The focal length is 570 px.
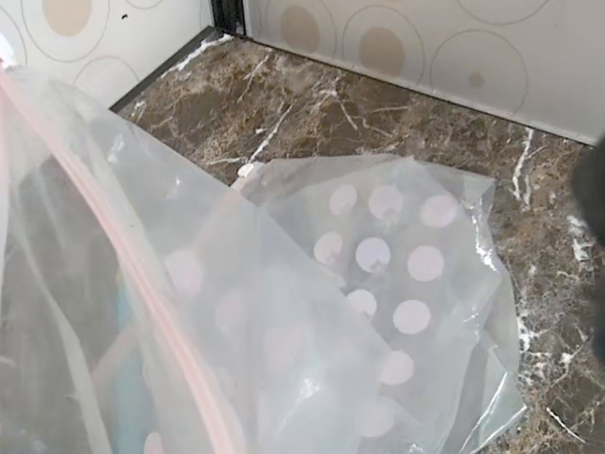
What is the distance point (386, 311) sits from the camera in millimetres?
407

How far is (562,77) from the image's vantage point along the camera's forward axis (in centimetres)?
59.4

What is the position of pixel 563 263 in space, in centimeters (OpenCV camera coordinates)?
(19.6, 2.9, 45.2)

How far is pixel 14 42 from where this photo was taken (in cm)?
53.5

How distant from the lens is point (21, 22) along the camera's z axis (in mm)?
536

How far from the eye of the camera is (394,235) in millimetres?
426

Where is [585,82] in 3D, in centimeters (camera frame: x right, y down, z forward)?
(26.6, -12.4, 58.5)

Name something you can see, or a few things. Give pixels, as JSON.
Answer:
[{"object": "clear zipper bag", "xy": [66, 312]}]

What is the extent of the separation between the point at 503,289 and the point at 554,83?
274 mm

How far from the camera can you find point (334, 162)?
1.547ft

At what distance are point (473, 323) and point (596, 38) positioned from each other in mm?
313

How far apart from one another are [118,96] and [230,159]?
197 millimetres

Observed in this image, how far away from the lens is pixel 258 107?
603mm

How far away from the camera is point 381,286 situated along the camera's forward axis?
41.5 cm
